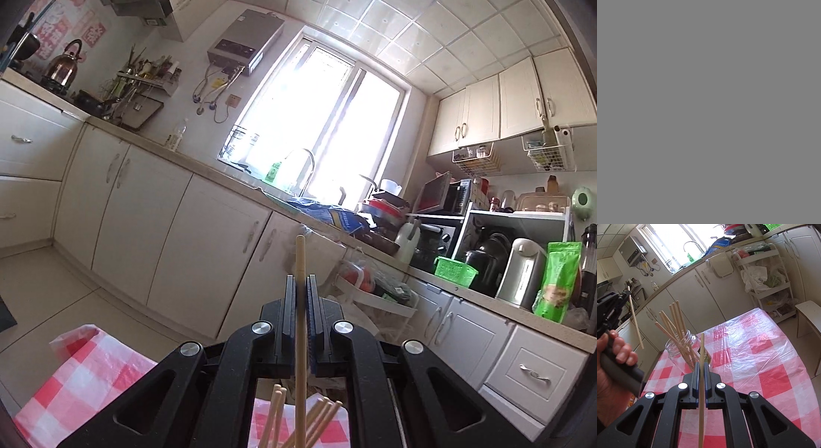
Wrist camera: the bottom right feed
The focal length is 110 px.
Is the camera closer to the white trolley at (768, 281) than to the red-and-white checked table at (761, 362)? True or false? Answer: False
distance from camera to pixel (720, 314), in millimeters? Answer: Somewhere near 1095 mm.
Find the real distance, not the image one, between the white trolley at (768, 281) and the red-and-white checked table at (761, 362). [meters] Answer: About 0.717 m apart.
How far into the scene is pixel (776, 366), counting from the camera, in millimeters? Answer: Roughly 175 mm.
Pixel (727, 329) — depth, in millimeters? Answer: Roughly 379 mm.
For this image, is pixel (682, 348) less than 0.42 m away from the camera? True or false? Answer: True
